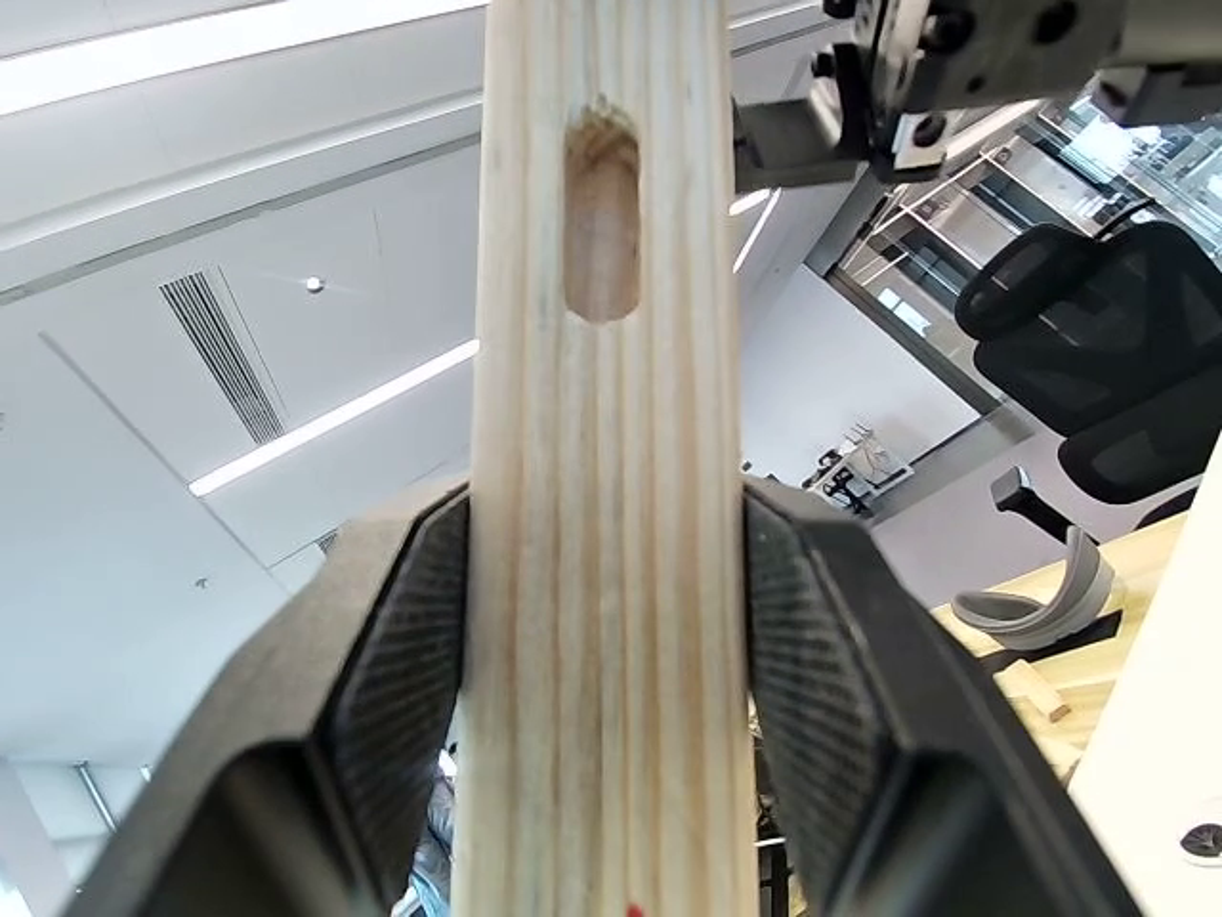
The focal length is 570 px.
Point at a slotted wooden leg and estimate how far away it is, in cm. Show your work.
Pixel: (606, 285)
Endpoints: (474, 458), (737, 458)
Size in pixels = 737 − 474 = 263 px
Physical size ≈ 4.0 cm
Depth = focal length × physical size ÷ size in pixels = 570 × 4.0 ÷ 263 = 8.7 cm
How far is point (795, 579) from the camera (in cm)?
6.9
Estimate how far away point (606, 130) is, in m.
0.10
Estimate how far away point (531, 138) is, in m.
0.09
